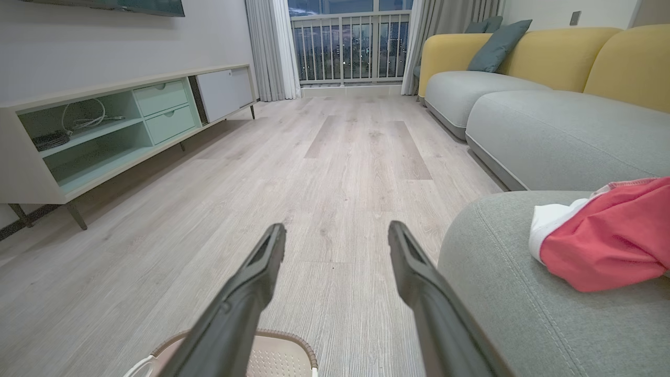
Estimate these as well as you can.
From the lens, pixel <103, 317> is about 0.715 m away.
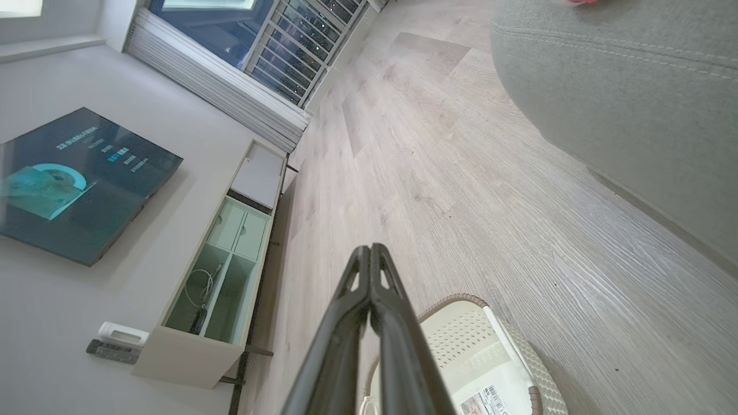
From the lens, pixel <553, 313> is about 0.489 m away.
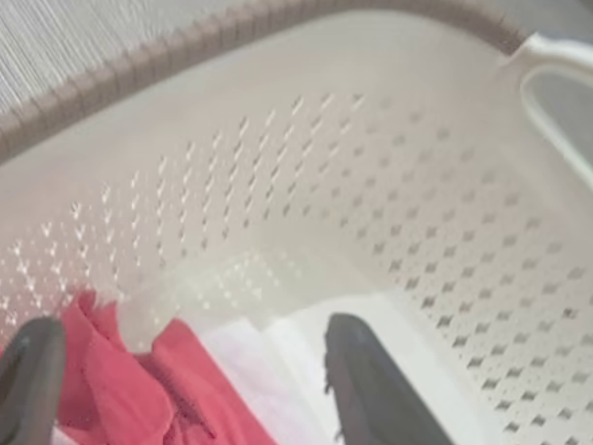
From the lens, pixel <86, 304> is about 0.281 m away.
